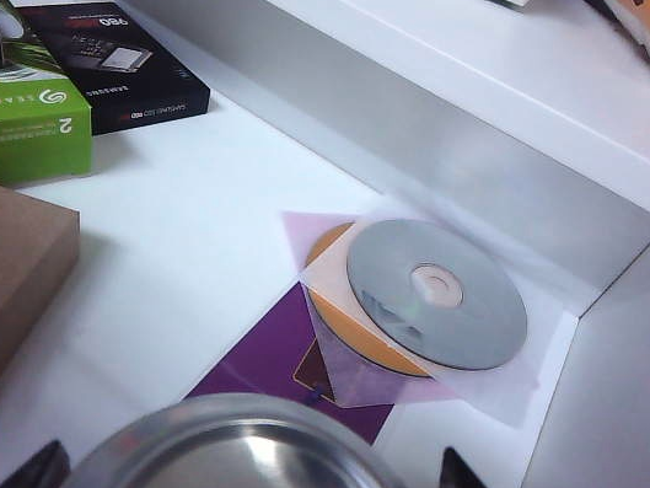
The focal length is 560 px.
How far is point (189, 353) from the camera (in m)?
0.276
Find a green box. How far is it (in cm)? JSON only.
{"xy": [11, 124], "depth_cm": 29.3}
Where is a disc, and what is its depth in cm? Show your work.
Pixel: (440, 298)
Opposite edges: (352, 242), (520, 347)
Size in the image = sqrt((520 - 352)^2 + (347 - 242)^2) = 198 px
Physical size: about 11.9 cm
Distance = focal length * physical size / size in the image = 560 * 11.9 / 198 = 33.7 cm
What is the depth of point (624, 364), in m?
0.251
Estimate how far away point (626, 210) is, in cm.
33.5
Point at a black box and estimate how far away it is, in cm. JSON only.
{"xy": [134, 85], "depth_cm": 39.7}
